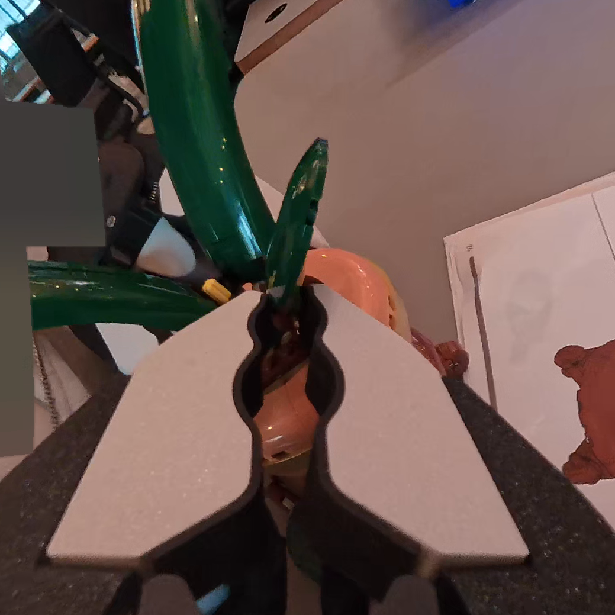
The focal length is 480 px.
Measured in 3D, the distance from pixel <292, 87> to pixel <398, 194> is 10.2 inches.
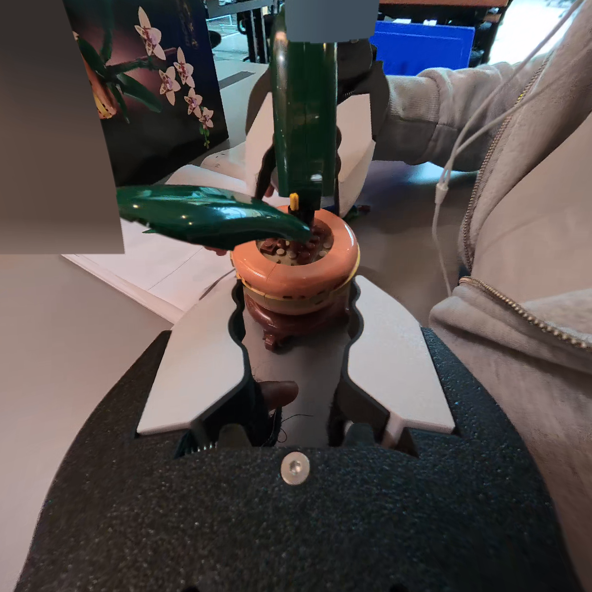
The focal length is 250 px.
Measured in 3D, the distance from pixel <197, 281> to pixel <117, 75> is 9.1 inches.
